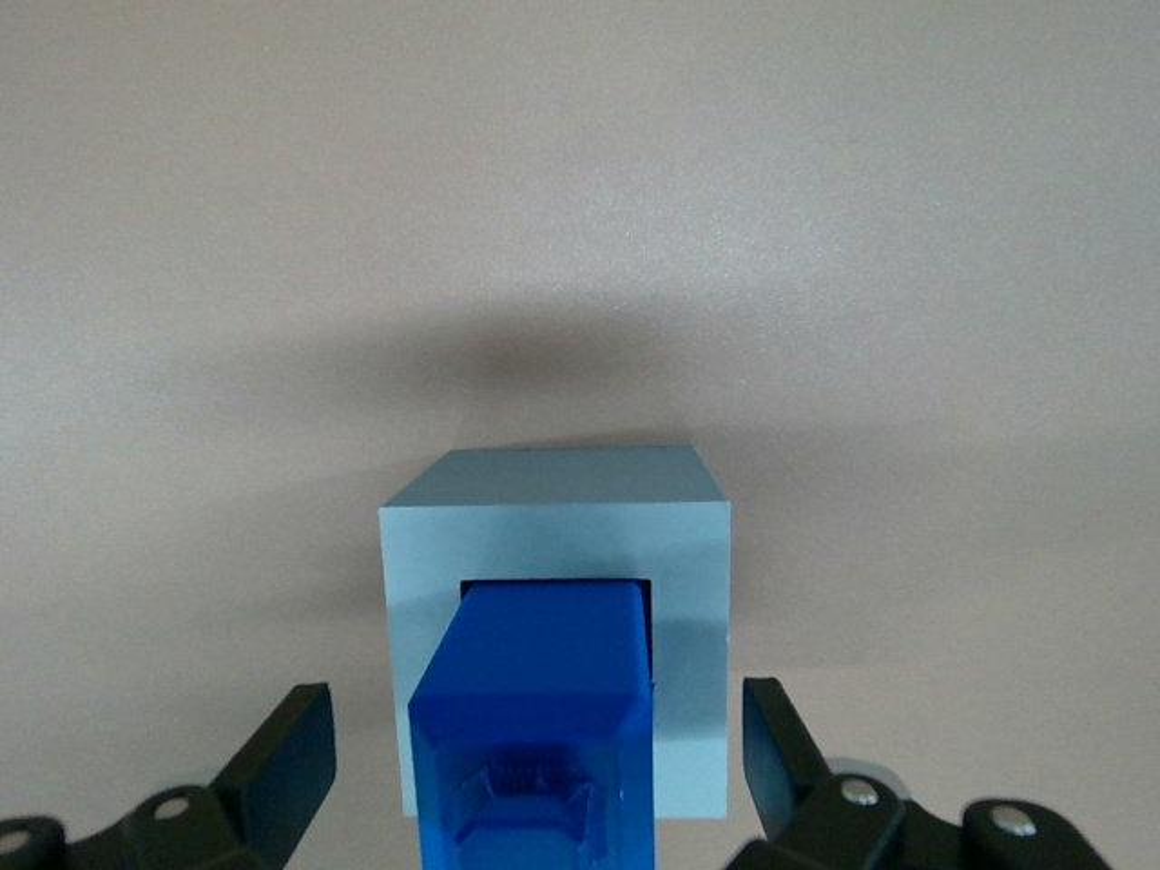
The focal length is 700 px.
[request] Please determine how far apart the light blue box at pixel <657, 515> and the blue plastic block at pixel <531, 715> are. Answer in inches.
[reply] 2.6 inches
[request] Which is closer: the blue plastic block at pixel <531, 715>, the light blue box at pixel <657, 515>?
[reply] the blue plastic block
